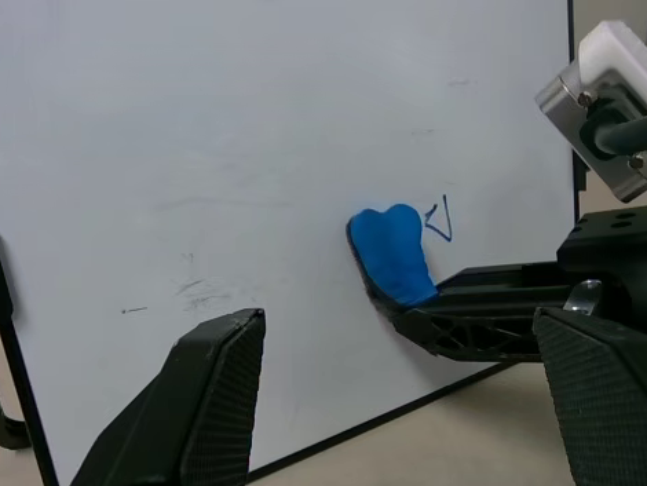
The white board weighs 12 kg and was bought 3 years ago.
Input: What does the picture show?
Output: A white board with a few pen marks lies on a beige surface, with a black arm tipped with a bright blue piece over it and black gripper fingers in the foreground.
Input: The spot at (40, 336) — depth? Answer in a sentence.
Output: Measured from the camera, the spot at (40, 336) is 6.9in away.
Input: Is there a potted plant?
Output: No, there isn't.
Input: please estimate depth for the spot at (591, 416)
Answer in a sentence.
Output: From the look of it, the spot at (591, 416) is 3.1in from the camera.
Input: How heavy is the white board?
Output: The white board weighs 12 kg.
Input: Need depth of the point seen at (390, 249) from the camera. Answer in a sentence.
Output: From the lens, the point seen at (390, 249) is about 8.9in away.
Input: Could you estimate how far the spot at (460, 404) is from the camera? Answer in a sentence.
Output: The spot at (460, 404) has a depth from the camera of 10.2in.
